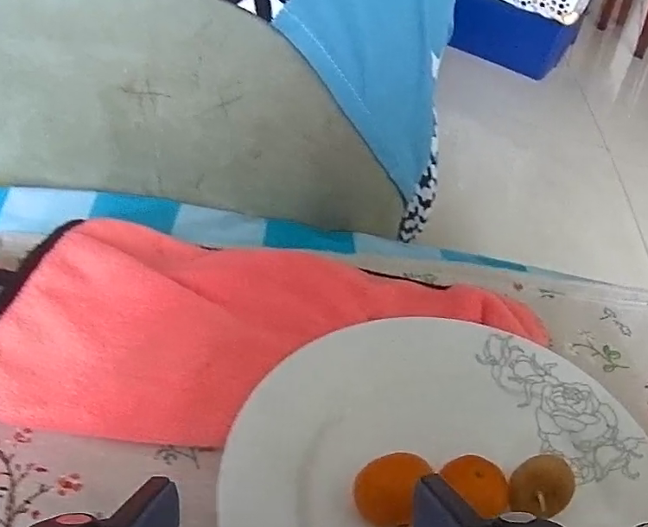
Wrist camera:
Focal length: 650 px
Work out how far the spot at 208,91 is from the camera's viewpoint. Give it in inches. approximately 14.5 in
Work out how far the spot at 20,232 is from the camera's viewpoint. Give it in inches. approximately 14.2 in
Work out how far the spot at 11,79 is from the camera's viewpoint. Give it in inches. approximately 14.7 in
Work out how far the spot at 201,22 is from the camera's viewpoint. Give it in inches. approximately 13.5 in
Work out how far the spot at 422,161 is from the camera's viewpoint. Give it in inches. approximately 15.8 in
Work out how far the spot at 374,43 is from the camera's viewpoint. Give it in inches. approximately 13.4 in
